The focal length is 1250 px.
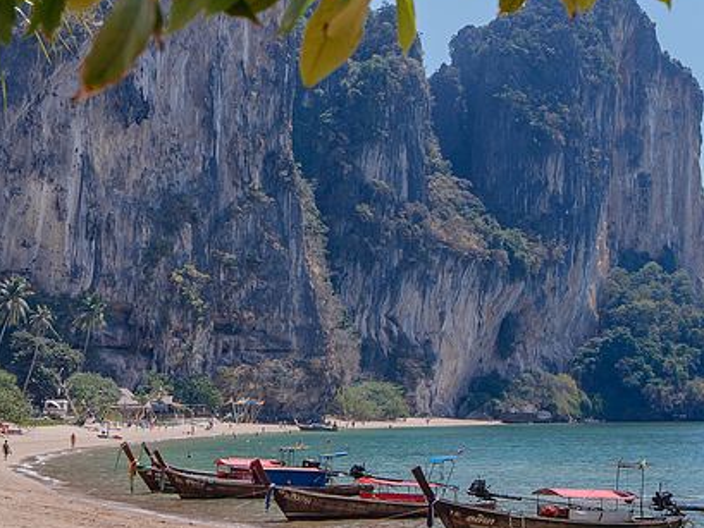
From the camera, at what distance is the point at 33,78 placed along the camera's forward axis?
6414cm

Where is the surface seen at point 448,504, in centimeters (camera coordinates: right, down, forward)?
(175, 434, 2326)

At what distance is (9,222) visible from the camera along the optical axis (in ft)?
254

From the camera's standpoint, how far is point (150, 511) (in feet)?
94.5

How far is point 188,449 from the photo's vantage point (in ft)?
211

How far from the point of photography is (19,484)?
35.6 metres

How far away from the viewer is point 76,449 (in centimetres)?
5637

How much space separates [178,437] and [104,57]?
244 feet

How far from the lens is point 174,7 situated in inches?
36.6

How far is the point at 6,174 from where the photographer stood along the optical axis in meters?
76.2

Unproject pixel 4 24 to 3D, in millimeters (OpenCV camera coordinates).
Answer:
(-379, -261, 1346)

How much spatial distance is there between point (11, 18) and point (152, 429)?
256 feet

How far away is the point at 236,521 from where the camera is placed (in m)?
27.2

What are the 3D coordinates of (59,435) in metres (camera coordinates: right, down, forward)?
(-14.84, 8.64, 64.57)
